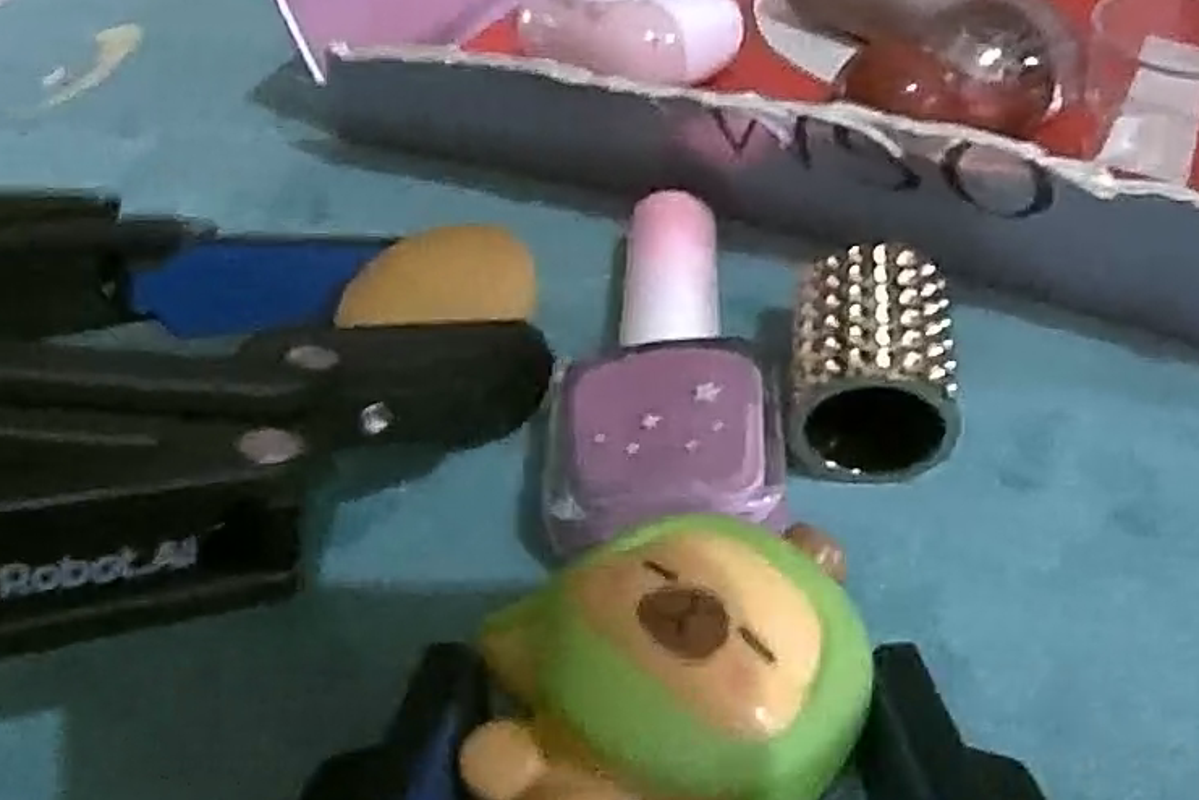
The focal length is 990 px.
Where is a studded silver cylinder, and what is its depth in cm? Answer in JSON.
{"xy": [903, 423], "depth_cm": 15.3}
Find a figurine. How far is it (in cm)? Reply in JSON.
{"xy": [686, 679], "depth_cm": 10.0}
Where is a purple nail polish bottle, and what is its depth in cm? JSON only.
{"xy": [669, 423], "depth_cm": 14.3}
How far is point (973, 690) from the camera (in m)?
0.128
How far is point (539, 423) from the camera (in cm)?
17.2
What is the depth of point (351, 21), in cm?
23.9
